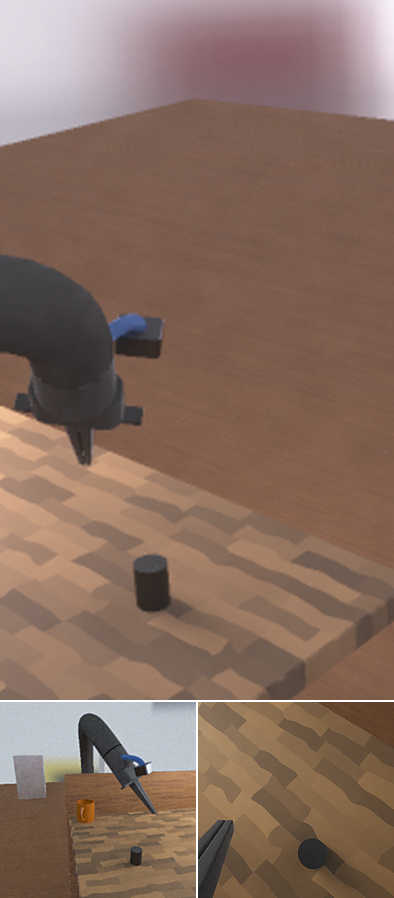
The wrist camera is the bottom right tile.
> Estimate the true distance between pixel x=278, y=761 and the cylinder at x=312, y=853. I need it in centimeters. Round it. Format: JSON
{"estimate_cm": 15}
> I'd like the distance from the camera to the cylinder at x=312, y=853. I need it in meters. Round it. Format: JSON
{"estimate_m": 0.21}
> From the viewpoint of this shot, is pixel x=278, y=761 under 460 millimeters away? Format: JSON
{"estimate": true}
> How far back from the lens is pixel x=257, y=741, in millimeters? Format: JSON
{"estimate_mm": 298}
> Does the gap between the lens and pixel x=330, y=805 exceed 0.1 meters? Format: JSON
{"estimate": true}
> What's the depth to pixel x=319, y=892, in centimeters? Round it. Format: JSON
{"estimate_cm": 24}
